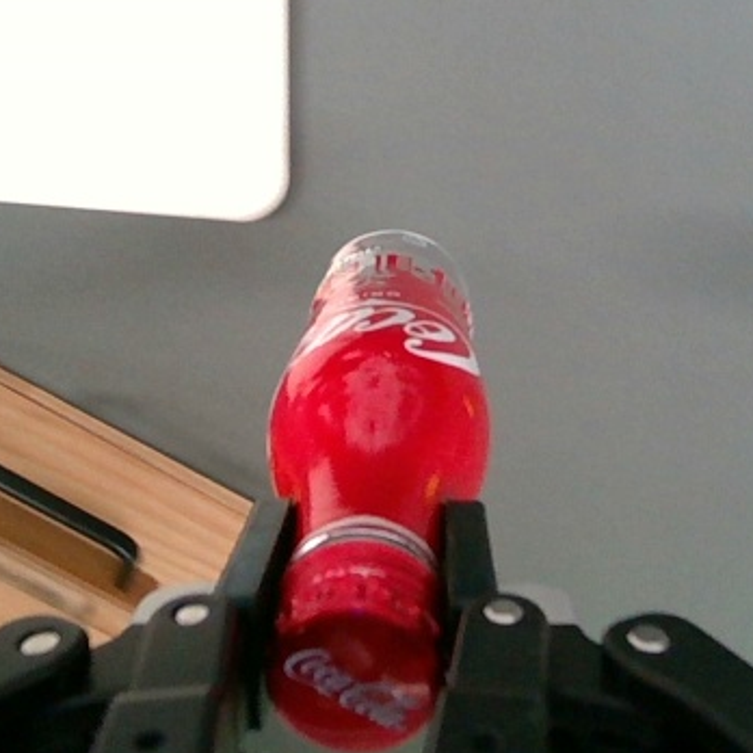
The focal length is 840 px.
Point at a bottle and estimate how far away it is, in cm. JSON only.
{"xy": [381, 416], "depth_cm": 16.1}
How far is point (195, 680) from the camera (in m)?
0.10
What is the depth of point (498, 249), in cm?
55.6
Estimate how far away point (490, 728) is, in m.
0.08
